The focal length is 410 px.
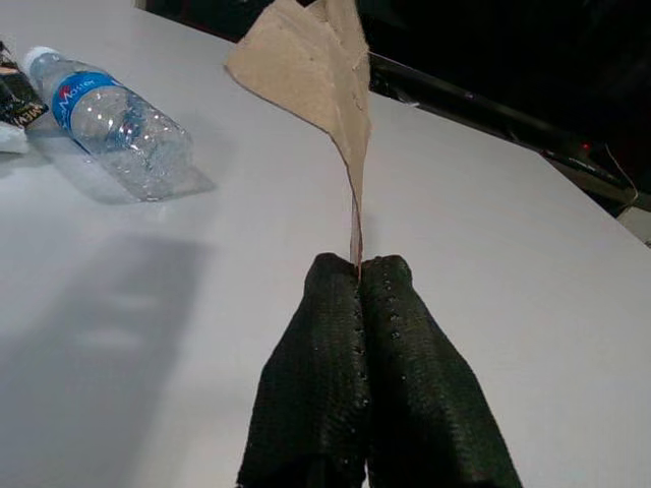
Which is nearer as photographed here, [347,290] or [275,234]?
[347,290]

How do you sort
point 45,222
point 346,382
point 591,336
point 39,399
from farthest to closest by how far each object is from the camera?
point 591,336 → point 45,222 → point 39,399 → point 346,382

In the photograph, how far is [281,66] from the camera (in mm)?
102

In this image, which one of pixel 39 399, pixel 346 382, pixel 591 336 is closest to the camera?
pixel 346 382

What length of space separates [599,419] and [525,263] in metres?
0.163

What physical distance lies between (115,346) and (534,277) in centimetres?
33.9

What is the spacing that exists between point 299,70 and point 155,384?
140mm

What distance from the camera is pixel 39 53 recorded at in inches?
11.54

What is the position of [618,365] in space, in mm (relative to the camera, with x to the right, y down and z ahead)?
(217, 95, 303)

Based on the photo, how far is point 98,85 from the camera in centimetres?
26.4

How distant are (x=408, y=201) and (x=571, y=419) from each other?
22.4cm

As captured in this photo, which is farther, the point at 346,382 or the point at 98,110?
the point at 98,110

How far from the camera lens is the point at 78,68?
0.897 feet

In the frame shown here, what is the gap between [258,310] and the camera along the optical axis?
0.736 feet

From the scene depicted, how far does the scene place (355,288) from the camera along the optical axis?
0.264ft

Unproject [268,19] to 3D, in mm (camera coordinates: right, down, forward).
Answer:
(-15, -56, 106)

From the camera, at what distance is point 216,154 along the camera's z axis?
13.49 inches

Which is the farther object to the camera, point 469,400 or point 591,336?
point 591,336

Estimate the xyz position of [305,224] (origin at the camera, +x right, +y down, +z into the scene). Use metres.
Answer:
(-0.014, -0.010, 0.307)

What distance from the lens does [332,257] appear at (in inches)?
3.51

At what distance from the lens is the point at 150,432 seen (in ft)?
0.512

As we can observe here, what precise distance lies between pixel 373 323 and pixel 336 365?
0.047 feet

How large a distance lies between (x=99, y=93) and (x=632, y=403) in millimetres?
402
